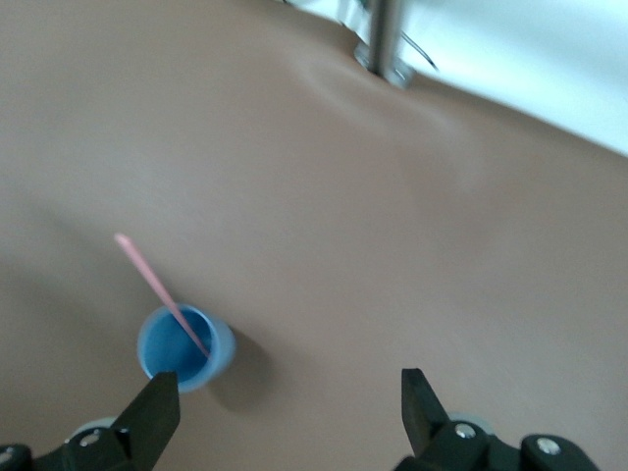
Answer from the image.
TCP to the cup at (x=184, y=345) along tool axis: 264 mm
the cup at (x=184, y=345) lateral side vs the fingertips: left
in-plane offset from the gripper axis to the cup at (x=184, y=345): left: 138 mm; down: 97 mm
